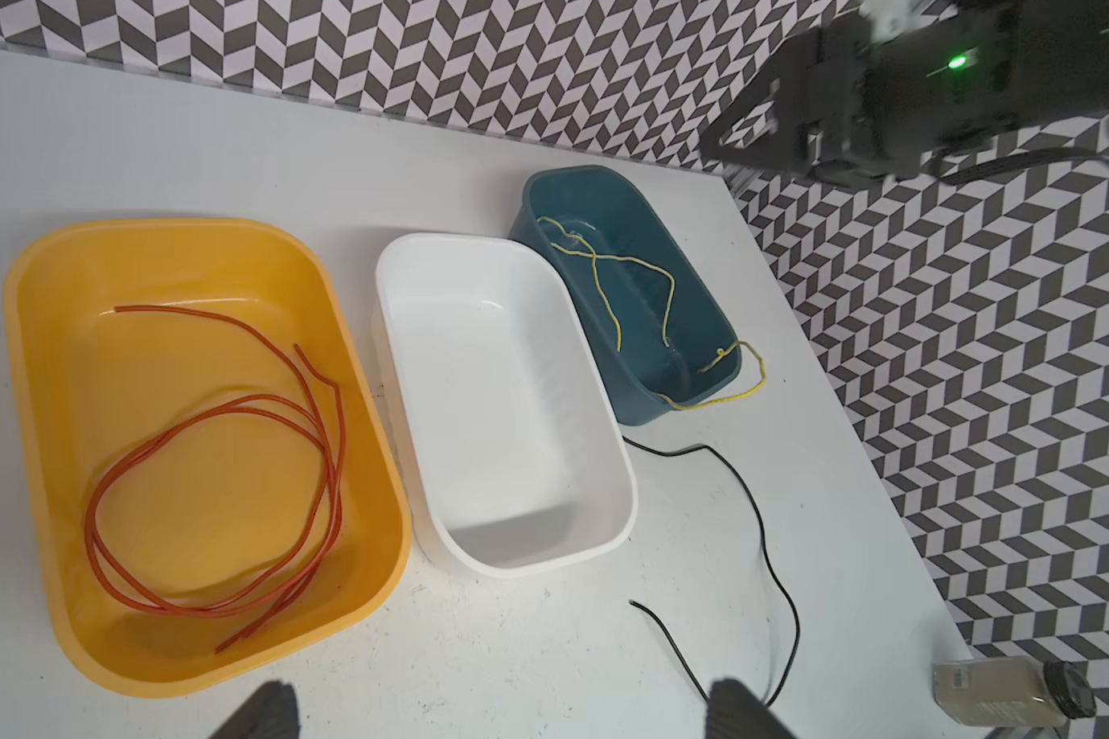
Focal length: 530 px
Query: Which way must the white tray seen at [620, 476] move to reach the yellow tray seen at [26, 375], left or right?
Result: left
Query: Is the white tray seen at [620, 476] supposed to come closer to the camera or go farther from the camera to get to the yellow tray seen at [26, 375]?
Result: closer
